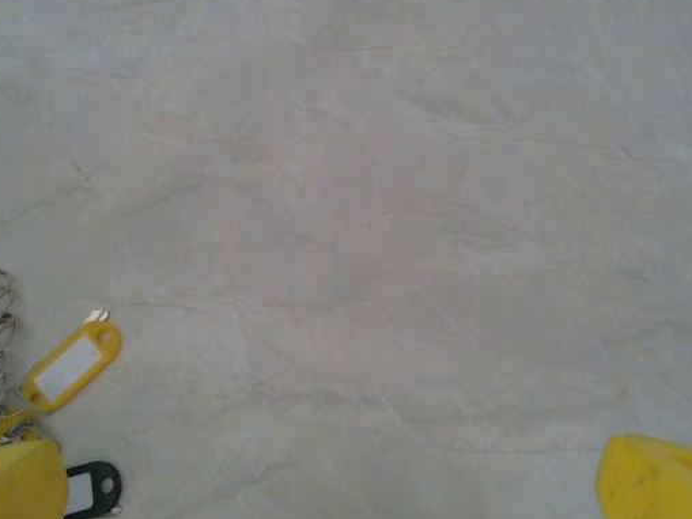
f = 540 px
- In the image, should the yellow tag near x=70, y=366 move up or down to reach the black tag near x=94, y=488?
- Down.
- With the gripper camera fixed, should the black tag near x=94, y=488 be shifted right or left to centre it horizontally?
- Right.
